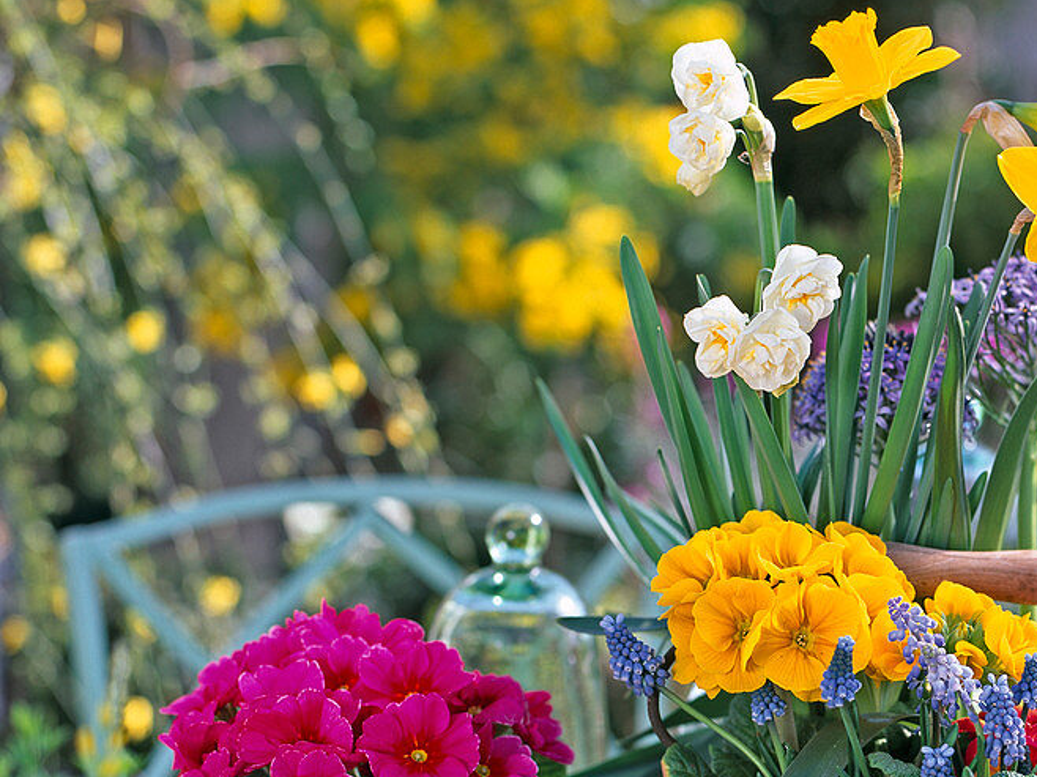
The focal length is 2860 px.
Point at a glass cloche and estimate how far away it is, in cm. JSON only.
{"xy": [530, 628], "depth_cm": 160.6}
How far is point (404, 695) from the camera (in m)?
1.292
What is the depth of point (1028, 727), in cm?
126.1
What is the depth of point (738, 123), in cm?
128.9
